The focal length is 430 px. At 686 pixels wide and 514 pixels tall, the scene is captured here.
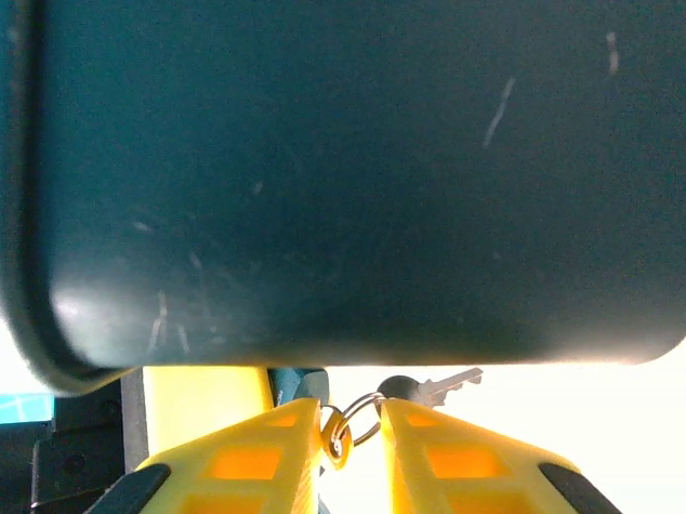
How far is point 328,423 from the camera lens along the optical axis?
0.379 ft

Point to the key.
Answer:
(450, 379)

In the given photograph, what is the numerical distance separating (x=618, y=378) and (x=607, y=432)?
0.76 inches

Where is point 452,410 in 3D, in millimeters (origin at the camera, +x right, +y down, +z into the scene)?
(53, 75, 204)

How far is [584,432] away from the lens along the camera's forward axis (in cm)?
13.3

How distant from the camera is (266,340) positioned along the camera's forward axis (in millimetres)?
63

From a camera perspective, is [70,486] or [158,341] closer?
[158,341]

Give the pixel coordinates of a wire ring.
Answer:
(367, 407)

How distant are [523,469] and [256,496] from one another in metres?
0.038

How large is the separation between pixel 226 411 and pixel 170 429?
1.6cm

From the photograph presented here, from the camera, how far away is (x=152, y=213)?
0.183 ft

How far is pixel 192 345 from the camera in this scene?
0.063 metres

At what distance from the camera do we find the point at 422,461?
6.5 centimetres

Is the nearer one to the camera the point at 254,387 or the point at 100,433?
the point at 254,387

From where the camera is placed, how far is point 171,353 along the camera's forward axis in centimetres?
6.4

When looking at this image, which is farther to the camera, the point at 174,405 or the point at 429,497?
the point at 174,405

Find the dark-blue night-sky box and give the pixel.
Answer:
(343, 171)

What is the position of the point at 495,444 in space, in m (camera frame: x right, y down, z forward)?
(0.025, 0.031, 0.068)

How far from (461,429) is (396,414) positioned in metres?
0.012

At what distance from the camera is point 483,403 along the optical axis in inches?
7.12
